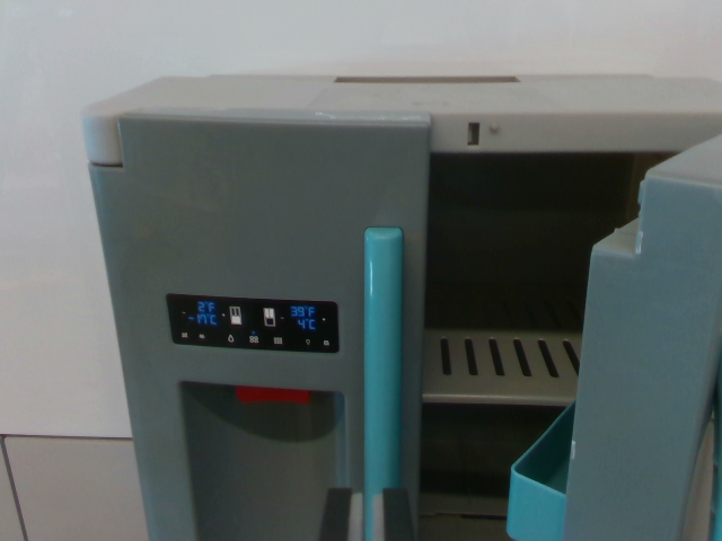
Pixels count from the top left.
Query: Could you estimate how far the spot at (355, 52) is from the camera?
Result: 48.7 cm
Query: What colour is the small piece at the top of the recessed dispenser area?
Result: Bright red
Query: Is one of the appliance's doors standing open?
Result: Yes, the door on the right is open.
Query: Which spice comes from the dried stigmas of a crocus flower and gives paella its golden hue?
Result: Saffron
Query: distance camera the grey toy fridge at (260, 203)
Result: 30.6 cm
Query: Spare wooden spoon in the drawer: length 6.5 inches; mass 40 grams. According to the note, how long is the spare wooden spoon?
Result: The spare wooden spoon is 6.5 inches long.
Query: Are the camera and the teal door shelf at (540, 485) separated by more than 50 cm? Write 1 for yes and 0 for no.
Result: 0
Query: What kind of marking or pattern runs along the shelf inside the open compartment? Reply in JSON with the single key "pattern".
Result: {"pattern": "a row of slanted slots"}
